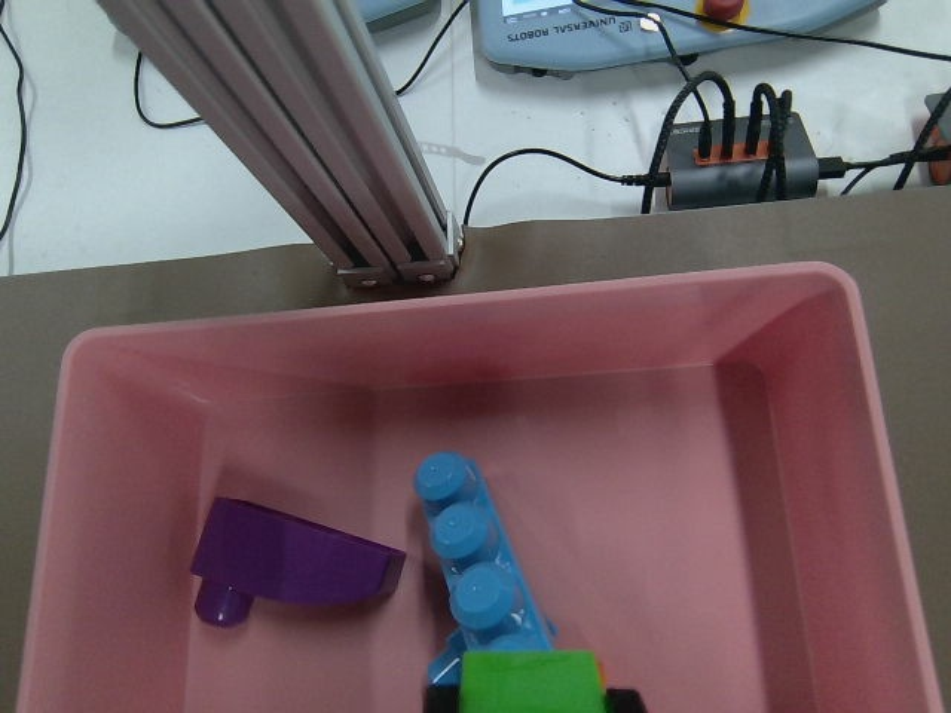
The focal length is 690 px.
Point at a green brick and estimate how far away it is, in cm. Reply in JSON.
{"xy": [502, 682], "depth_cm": 17.2}
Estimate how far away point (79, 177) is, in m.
0.594
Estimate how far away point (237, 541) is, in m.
0.332
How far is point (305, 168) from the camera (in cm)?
27.6
